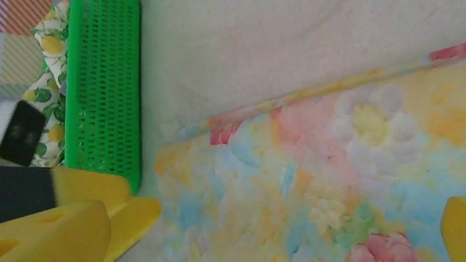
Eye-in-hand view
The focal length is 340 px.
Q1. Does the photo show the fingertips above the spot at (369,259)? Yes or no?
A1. Yes

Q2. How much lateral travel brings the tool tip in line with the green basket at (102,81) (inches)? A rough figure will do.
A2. Left 9 inches

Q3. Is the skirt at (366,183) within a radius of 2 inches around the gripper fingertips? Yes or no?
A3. No

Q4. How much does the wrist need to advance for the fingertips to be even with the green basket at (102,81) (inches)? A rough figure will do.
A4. 13 inches

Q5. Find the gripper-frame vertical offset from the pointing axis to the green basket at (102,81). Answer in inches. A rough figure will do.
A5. Down 4 inches

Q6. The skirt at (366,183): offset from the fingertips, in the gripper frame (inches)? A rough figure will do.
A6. Right 2 inches / down 2 inches / forward 3 inches

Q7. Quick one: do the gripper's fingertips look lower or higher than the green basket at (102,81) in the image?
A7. Lower

